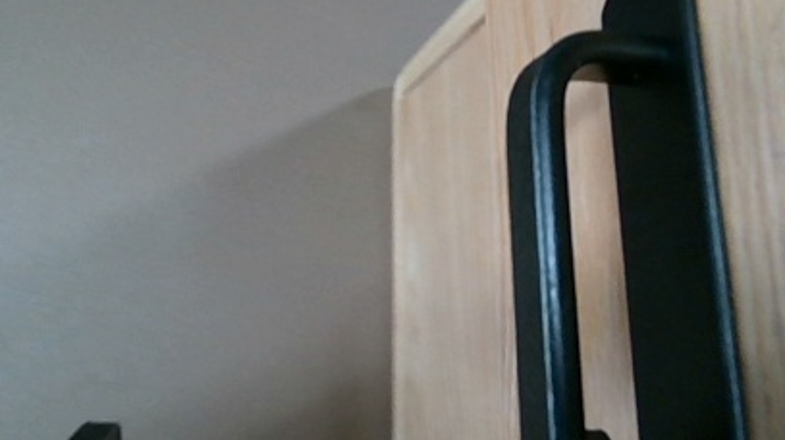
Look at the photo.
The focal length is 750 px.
[request] Could you tell me how far to the left or right the black bar handle near <548, 325> is from the fingers?
[reply] right: 4 centimetres
[request] To have my jaws aim straight at the black bar handle near <548, 325>, which way in my camera view: up or down?
[reply] up
